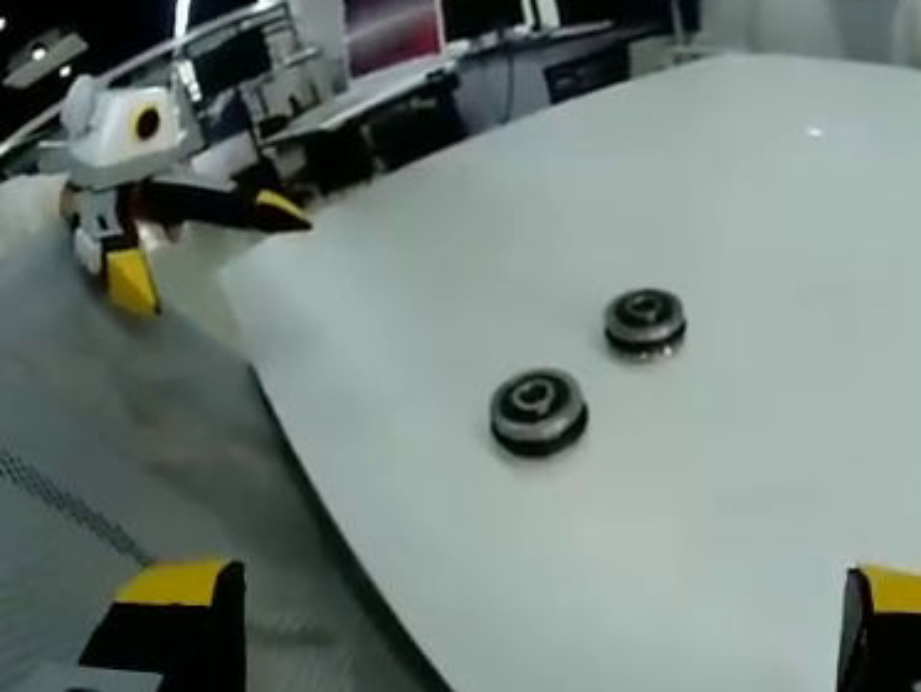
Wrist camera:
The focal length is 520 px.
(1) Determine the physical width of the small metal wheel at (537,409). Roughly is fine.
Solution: In reality, the small metal wheel at (537,409) is 4 cm wide.
